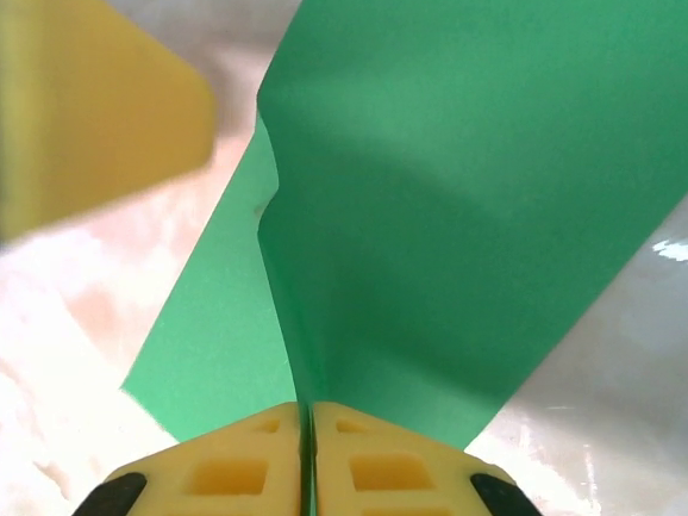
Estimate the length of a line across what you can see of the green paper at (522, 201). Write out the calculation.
Actual size: about 9.3 cm
Opposite edges: (273, 201), (677, 201)
Apparent size = 677 - 273 = 404 px
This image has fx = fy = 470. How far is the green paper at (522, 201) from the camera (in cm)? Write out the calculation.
Depth = focal length * actual size / apparent size = 470 * 9.3 / 404 = 10.8 cm
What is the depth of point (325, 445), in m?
0.072
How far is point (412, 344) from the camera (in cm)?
11.9
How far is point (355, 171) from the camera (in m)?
0.121
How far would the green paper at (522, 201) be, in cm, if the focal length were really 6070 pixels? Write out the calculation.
Depth = focal length * actual size / apparent size = 6070 * 9.3 / 404 = 139.7 cm
